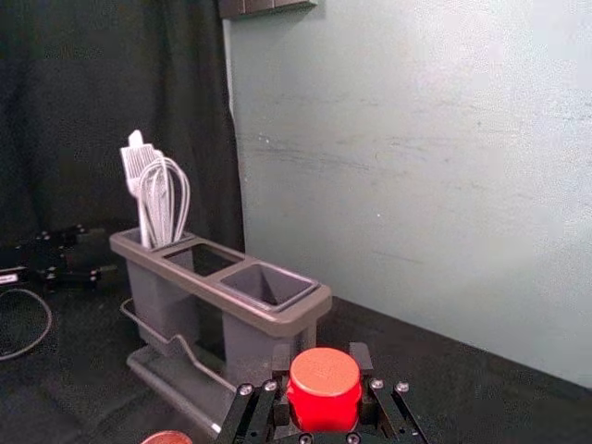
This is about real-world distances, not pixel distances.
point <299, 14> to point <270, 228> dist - 536mm
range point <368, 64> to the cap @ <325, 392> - 728mm
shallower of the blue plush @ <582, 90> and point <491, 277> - Blue plush not found
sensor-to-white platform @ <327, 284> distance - White platform not visible
